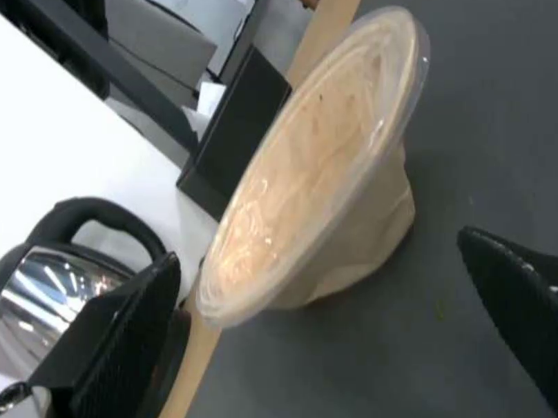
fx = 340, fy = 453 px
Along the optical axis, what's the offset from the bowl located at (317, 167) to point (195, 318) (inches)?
Roughly 10.3 inches.

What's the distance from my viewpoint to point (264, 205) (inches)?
Roughly 10.8 inches.

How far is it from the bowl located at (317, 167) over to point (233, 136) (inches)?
Roughly 12.0 inches.

